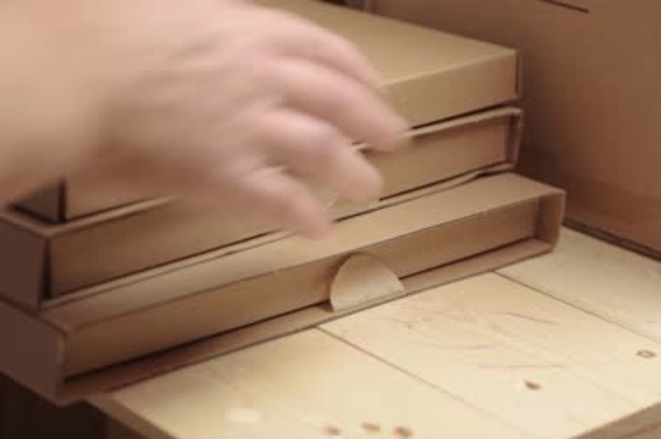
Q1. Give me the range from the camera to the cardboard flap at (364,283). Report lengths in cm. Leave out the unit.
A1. 142.8

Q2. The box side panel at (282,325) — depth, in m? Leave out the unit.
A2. 1.388

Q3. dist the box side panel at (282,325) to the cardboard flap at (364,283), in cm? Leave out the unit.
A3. 6.8

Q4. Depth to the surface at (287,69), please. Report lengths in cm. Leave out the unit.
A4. 122.2

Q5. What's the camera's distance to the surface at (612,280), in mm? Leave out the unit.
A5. 1499

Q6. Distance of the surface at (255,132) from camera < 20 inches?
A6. nope

